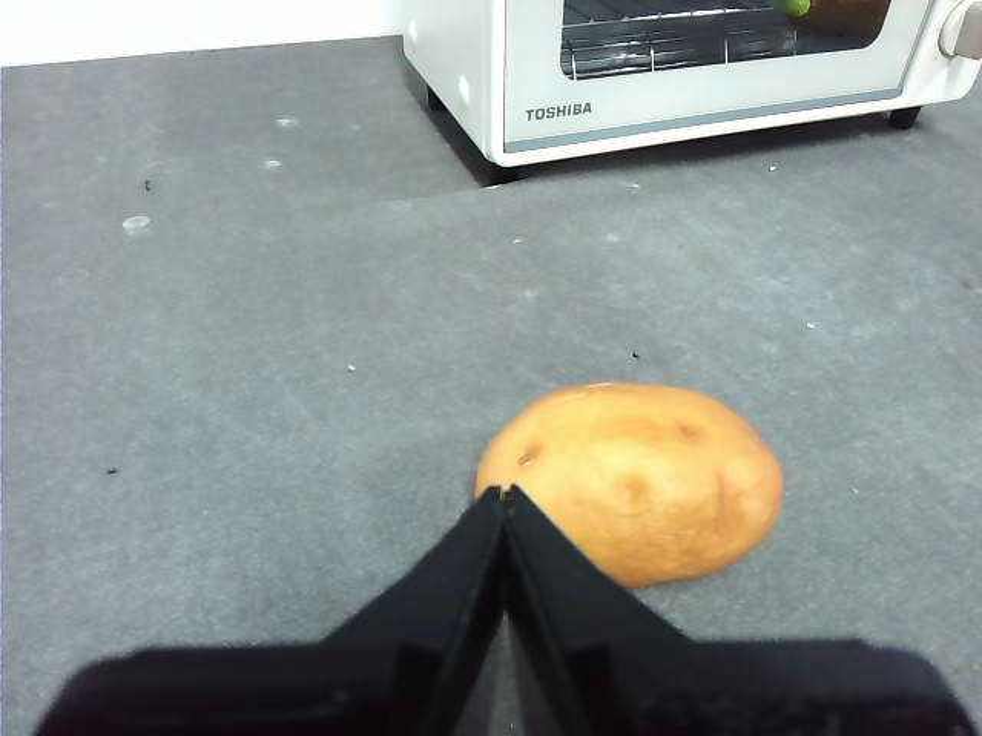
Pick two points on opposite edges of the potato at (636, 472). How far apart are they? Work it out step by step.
Real size ≈ 7.8 cm
Endpoints: (527, 406), (755, 544)
Size in pixels = √((755 − 527)² + (544 − 406)²) = 267 px
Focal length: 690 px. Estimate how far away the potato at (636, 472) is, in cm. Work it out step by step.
Distance from the camera = focal length × real size ÷ size in pixels = 690 × 7.8 ÷ 267 = 20.2 cm
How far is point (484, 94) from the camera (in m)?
0.399
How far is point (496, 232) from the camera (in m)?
0.400
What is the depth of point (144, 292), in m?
0.351
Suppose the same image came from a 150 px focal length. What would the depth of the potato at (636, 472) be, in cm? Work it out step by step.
Distance from the camera = focal length × real size ÷ size in pixels = 150 × 7.8 ÷ 267 = 4.4 cm
